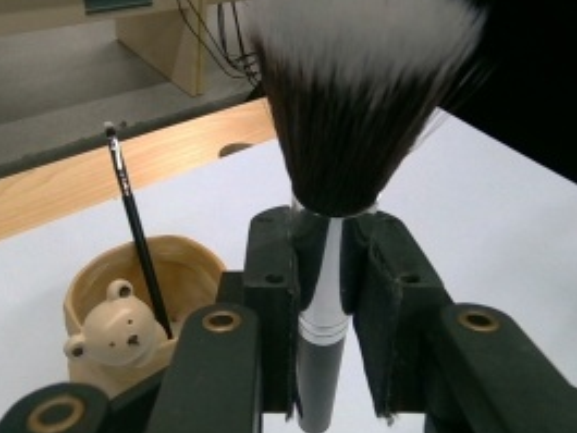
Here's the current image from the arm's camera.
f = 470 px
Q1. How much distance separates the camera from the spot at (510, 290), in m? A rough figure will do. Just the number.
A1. 0.37

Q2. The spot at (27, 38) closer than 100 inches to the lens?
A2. Yes.

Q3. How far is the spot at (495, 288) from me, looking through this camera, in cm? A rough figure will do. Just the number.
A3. 37

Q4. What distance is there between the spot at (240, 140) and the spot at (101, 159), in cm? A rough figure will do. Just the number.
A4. 14

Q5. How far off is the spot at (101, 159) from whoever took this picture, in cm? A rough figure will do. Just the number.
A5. 44

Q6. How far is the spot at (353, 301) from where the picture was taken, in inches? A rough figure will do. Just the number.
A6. 4

